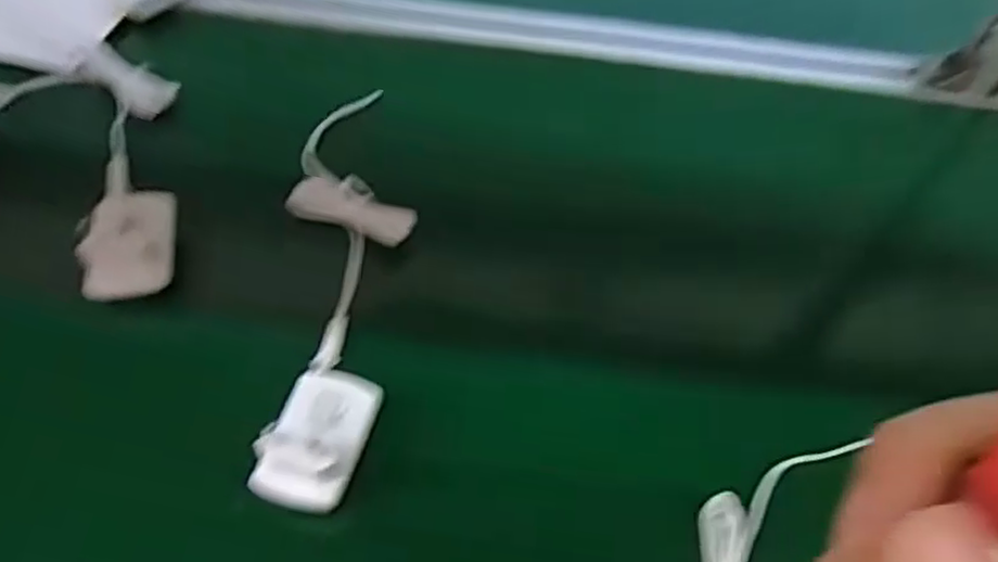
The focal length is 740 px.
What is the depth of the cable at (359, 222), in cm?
43.2
